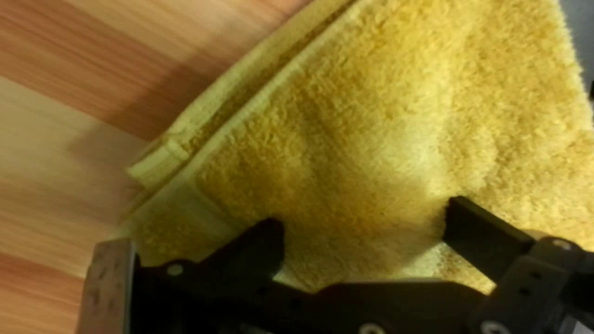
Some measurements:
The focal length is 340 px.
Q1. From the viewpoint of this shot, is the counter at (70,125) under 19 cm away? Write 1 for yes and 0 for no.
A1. 1

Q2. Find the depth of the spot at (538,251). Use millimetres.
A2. approximately 105 mm

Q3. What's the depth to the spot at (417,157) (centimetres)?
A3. approximately 13.6 cm

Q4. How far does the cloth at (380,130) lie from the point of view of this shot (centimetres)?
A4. approximately 12.9 cm

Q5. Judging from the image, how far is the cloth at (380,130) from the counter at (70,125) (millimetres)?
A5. approximately 111 mm

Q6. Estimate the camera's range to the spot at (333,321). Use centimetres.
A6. approximately 7.2 cm

